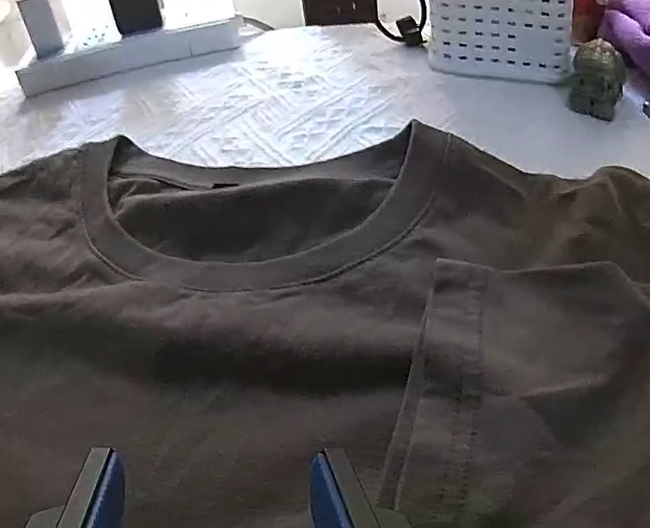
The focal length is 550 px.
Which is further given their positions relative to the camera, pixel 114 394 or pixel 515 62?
pixel 515 62

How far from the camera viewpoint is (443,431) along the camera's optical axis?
0.523ft

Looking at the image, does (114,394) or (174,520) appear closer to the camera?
(174,520)

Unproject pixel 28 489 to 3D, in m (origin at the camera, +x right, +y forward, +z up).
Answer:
(-0.101, 0.158, -0.078)

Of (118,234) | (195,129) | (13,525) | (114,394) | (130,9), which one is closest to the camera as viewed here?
(13,525)

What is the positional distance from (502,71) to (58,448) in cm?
33.3

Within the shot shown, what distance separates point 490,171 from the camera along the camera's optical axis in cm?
24.7

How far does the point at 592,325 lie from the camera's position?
180mm

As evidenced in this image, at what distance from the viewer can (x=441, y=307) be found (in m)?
0.197

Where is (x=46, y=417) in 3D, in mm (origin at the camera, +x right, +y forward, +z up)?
(-102, 179, -56)

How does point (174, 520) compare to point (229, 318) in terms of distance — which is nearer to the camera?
point (174, 520)

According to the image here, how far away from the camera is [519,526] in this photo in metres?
0.135

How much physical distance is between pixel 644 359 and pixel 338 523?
0.454ft

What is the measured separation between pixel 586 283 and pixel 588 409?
5.2 centimetres

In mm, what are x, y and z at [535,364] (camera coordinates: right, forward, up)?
(71, 171, -31)

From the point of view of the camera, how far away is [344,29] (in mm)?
424

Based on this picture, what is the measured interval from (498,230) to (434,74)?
0.169m

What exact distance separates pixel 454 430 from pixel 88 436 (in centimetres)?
12.4

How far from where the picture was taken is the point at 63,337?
201mm

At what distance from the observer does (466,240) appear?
8.88 inches

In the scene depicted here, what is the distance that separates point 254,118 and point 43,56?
22.0 cm

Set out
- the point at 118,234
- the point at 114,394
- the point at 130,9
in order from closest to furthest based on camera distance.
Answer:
the point at 114,394 → the point at 118,234 → the point at 130,9

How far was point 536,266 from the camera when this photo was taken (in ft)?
0.670
